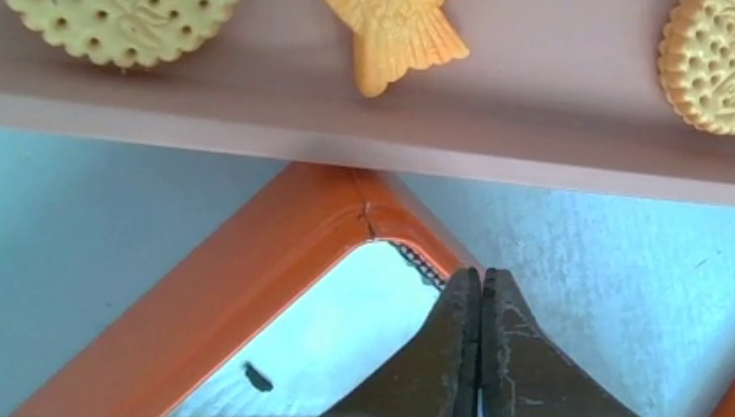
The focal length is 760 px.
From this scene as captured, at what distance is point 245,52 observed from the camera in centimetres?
18.2

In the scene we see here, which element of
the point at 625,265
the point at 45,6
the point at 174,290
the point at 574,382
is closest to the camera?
the point at 574,382

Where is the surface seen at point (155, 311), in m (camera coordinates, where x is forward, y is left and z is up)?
(0.205, 0.052, -0.026)

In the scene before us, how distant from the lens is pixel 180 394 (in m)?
0.170

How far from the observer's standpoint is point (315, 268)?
0.168 metres

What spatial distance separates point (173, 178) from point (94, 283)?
36mm

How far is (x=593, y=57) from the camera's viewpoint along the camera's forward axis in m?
0.200

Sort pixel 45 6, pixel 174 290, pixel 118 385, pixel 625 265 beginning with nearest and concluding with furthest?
pixel 45 6, pixel 118 385, pixel 174 290, pixel 625 265

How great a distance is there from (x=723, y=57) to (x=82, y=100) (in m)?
0.158

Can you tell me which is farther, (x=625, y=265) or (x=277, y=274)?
(x=625, y=265)

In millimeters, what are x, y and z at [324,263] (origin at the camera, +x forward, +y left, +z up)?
(168, 8, -12)

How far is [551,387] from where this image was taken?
0.279ft

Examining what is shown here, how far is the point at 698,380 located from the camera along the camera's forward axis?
0.910ft

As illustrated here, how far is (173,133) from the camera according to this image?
0.556 feet

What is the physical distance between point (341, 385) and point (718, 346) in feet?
0.470

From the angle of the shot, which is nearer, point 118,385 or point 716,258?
point 118,385

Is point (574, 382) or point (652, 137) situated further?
point (652, 137)

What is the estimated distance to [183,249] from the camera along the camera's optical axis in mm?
220

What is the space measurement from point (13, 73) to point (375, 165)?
3.03 inches

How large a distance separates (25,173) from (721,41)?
183mm

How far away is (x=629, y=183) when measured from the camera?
0.636 ft

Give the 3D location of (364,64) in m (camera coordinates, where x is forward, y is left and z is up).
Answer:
(0.182, 0.000, 0.034)
